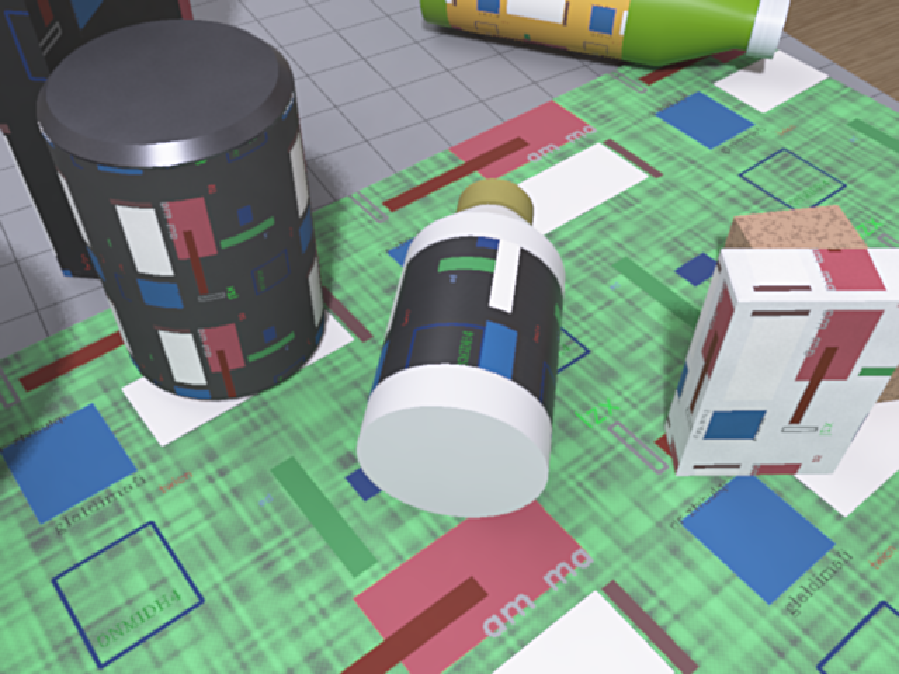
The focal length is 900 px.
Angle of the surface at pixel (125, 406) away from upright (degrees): 90
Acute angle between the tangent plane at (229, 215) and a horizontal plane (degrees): 90
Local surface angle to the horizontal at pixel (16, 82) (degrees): 90
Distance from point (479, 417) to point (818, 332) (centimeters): 9.7
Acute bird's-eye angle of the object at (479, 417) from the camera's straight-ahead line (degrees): 8
